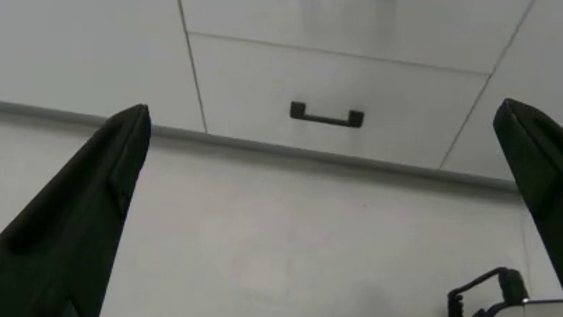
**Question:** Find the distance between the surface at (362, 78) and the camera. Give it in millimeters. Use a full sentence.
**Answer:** The surface at (362, 78) appears at a camera distance of 550 mm.

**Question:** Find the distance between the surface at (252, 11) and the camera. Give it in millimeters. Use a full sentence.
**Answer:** The surface at (252, 11) appears at a camera distance of 496 mm.

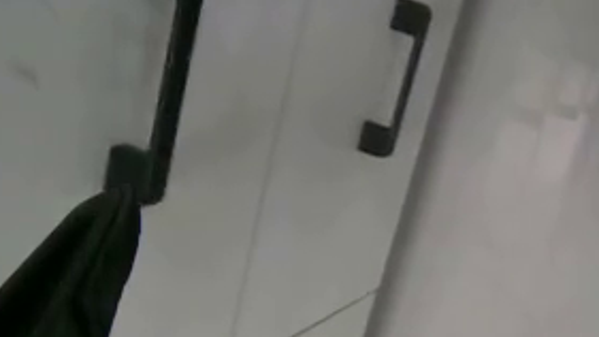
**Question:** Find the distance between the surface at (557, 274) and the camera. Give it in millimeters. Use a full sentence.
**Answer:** The surface at (557, 274) appears at a camera distance of 591 mm.

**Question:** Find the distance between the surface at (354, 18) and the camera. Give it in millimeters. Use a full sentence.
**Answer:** The surface at (354, 18) appears at a camera distance of 353 mm.

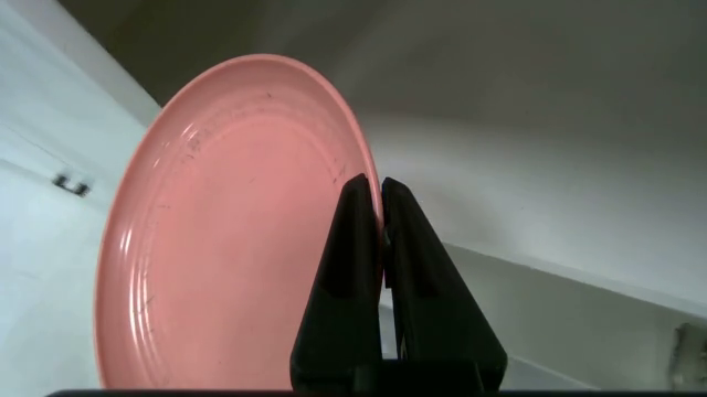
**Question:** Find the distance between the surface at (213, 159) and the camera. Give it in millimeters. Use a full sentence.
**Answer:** The surface at (213, 159) appears at a camera distance of 177 mm.

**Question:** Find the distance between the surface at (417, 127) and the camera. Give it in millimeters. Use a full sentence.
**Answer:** The surface at (417, 127) appears at a camera distance of 245 mm.

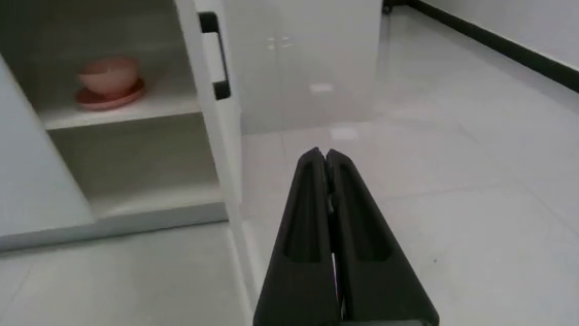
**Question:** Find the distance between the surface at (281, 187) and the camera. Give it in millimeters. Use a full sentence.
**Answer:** The surface at (281, 187) appears at a camera distance of 1129 mm.

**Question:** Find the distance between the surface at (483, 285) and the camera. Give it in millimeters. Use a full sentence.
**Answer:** The surface at (483, 285) appears at a camera distance of 759 mm.

